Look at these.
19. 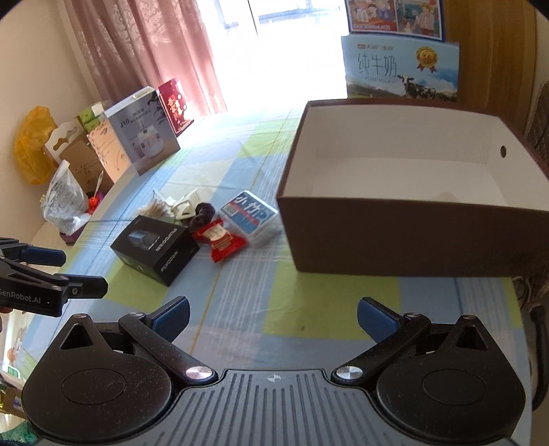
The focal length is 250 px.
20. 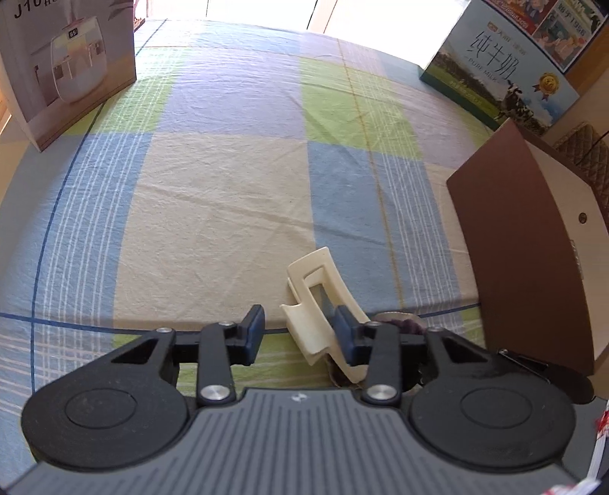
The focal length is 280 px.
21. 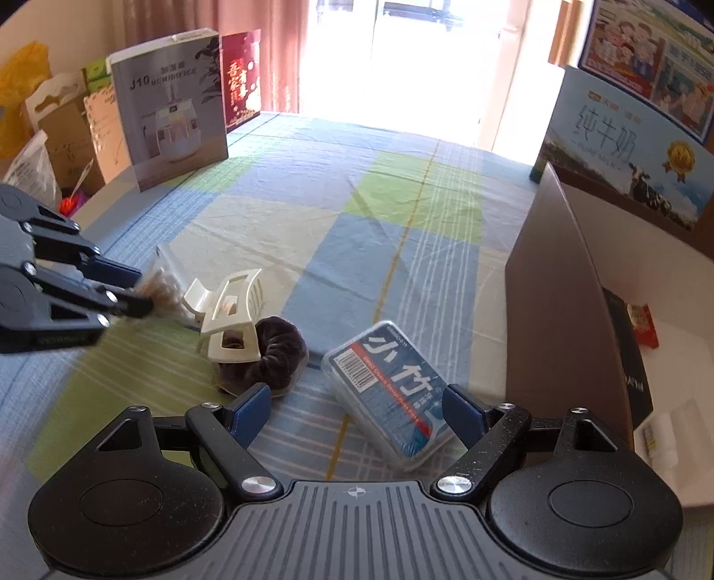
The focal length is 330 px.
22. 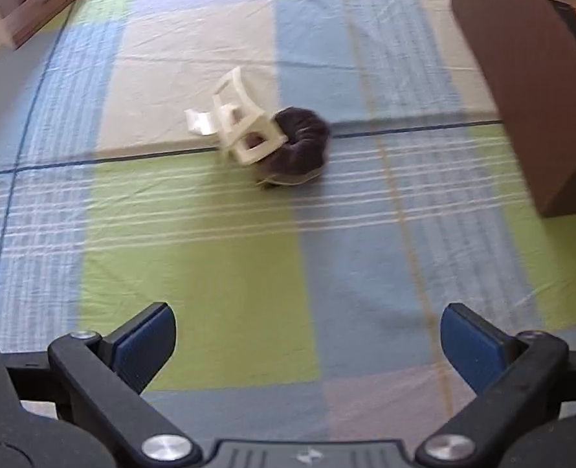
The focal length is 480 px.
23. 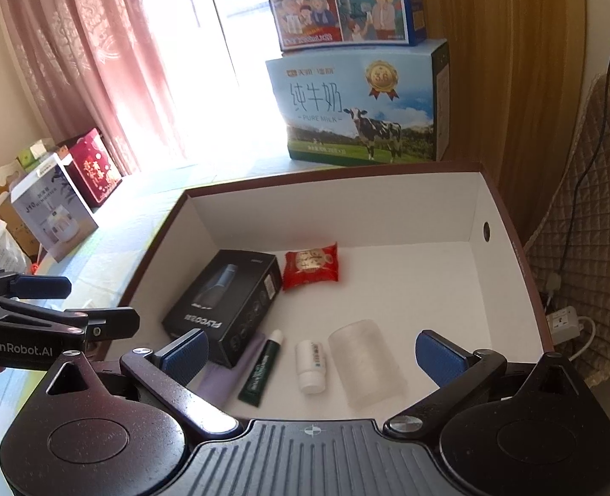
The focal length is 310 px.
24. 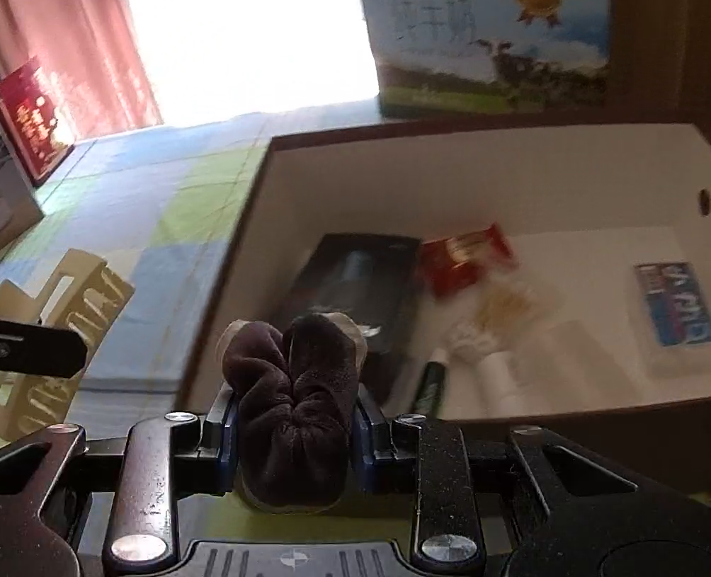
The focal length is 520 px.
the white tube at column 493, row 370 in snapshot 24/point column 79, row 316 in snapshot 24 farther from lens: the white tube at column 493, row 370 in snapshot 24
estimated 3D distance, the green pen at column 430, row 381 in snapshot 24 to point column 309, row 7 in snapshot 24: 1.56 metres
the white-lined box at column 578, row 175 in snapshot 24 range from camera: 0.39 metres
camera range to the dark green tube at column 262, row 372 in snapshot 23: 0.30 metres
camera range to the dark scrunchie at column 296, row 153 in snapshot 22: 0.31 metres
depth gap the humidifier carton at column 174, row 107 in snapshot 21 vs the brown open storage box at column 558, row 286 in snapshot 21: 0.13 metres
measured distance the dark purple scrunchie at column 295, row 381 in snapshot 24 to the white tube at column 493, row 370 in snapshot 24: 0.23 metres
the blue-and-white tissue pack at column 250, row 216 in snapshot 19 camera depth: 0.35 metres
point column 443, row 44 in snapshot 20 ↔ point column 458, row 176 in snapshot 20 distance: 0.27 metres
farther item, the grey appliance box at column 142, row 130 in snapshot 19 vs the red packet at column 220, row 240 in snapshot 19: the grey appliance box
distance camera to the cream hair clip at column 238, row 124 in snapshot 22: 0.31 metres
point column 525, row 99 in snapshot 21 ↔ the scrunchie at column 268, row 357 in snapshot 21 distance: 1.59 metres
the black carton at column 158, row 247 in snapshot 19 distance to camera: 0.33 metres
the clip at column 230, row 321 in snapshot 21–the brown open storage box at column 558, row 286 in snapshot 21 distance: 0.19 metres
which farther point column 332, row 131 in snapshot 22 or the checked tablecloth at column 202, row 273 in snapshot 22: point column 332, row 131 in snapshot 22
